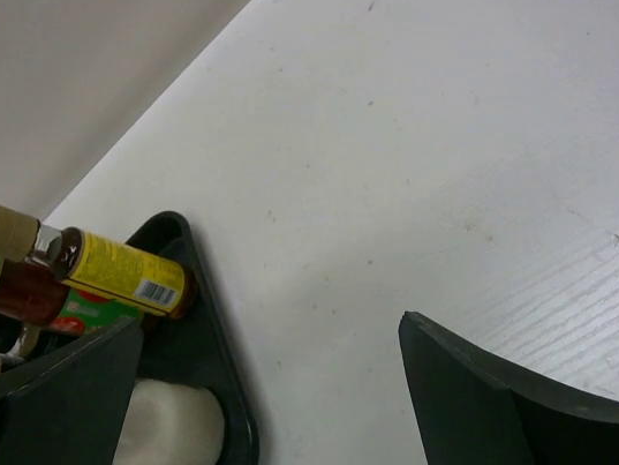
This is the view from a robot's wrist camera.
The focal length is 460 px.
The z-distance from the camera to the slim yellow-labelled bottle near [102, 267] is 29.5 cm.
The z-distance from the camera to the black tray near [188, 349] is 34.7 cm.
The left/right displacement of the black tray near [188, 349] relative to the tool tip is 6.8 cm to the left.
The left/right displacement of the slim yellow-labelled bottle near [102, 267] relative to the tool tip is 11.3 cm to the left.
